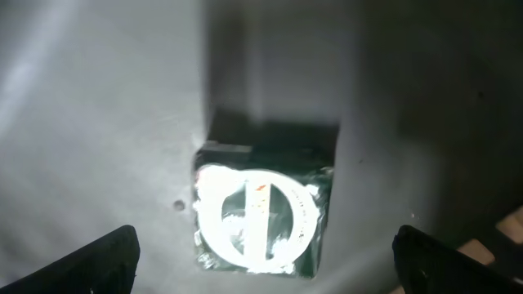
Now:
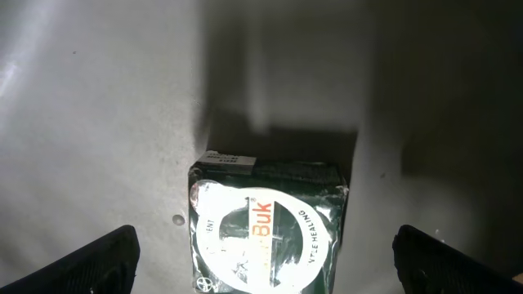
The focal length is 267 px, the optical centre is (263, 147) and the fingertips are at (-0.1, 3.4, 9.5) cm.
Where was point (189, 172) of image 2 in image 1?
[194, 159]
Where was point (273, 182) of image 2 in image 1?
[269, 164]
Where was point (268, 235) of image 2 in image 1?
[263, 213]
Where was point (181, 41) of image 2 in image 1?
[185, 40]
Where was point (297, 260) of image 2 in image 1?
[288, 234]
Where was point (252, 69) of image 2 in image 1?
[251, 63]
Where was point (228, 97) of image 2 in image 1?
[228, 91]
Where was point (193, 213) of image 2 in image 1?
[196, 196]
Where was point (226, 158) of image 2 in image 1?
[226, 146]
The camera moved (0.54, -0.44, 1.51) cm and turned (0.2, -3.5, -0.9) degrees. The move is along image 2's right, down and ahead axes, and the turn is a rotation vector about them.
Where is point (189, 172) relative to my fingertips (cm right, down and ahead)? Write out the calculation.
In image 1: (194, 159)
Lens distortion: small
Corrected for the turn = (194, 159) rotated by (-0.2, 3.5, 0.9) degrees = (211, 159)
Parallax in x = 211 - 189 = 22 px
Pixels from centre = 211 - 263 = -52 px
Depth = (focal length · move right - pixels from centre · move ahead) / parallax = (267 · 0.54 - (-52) · 1.51) / 22 = (144.18 - (-78.52)) / 22 = 222.7 / 22 = 10.1 cm
Right of the camera = (x - centre x) · depth / focal length = (189 - 263) · 10.1 / 267 = -2.8 cm
Down from the camera = (y - centre y) · depth / focal length = (172 - 147) · 10.1 / 267 = 0.9 cm
From the fingertips = (right, down, depth) - fingertips = (-2.8, 0.9, 10.1) - (-0.1, 3.4, 9.5) = (-2.7, -2.5, 0.6) cm
Between the fingers? no
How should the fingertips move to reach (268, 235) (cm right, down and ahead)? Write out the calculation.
In image 1: (263, 213)
Lens distortion: small
Corrected for the turn = (263, 213) rotated by (-0.2, 3.5, 0.9) degrees = (278, 214)
Parallax in y = 214 - 235 = -21 px
Pixels from centre = 214 - 147 = 67 px
Depth = (focal length · move down - pixels from centre · move ahead) / parallax = (267 · (-0.44) - 67 · 1.51) / (-21) = (-117.48 - 101.17) / (-21) = -218.65 / (-21) = 10.4 cm
Right of the camera = (x - centre x) · depth / focal length = (268 - 263) · 10.4 / 267 = 0.2 cm
Down from the camera = (y - centre y) · depth / focal length = (235 - 147) · 10.4 / 267 = 3.4 cm
From the fingertips = (right, down, depth) - fingertips = (0.2, 3.4, 10.4) - (-0.1, 3.4, 9.5) = (0.3, 0.0, 0.9) cm
Between the fingers? maybe
